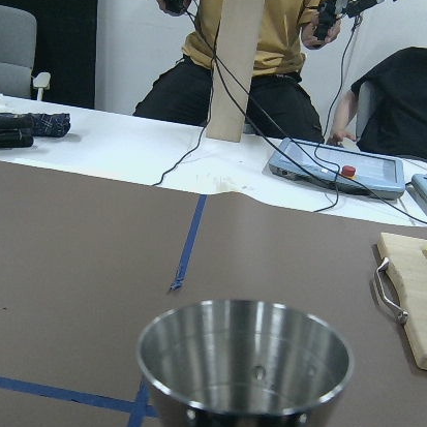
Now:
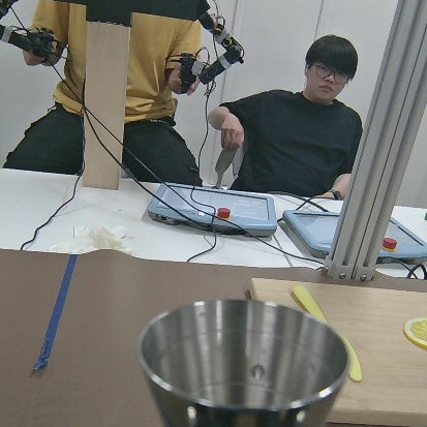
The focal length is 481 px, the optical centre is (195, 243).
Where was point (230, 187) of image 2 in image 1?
[354, 147]
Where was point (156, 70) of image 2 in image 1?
[287, 24]
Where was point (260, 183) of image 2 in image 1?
[385, 146]
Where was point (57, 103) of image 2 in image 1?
[185, 56]
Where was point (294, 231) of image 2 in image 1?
[423, 196]
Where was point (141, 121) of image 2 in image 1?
[267, 76]
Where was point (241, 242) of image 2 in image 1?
[364, 202]
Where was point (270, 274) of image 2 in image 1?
[401, 231]
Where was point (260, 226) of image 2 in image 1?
[386, 188]
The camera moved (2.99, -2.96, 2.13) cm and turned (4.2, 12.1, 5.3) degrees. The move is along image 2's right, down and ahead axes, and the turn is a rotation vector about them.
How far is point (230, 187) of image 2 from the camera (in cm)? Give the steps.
Same point in image 1: (354, 147)
Lens distortion: small
Corrected for the turn = (354, 147) rotated by (-4.2, -12.1, -5.3) degrees = (239, 178)
Shift in x = 239 - 230 = 9 px, too small to triangulate
Estimated depth ≈ 200.1 cm
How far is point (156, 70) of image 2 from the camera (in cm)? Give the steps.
Same point in image 1: (287, 24)
Lens distortion: small
Corrected for the turn = (287, 24) rotated by (-4.2, -12.1, -5.3) degrees = (165, 65)
Shift in x = 165 - 156 = 9 px, too small to triangulate
Estimated depth ≈ 156.0 cm
